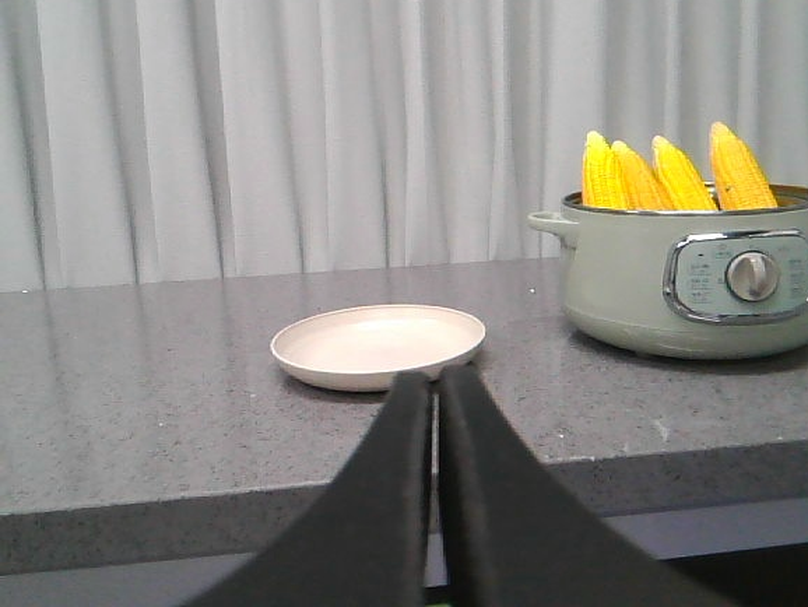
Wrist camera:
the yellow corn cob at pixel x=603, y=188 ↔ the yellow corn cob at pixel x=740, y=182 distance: 13.2 centimetres.
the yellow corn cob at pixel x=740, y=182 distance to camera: 69.1 centimetres.
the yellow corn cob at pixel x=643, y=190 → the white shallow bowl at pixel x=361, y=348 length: 32.6 centimetres.
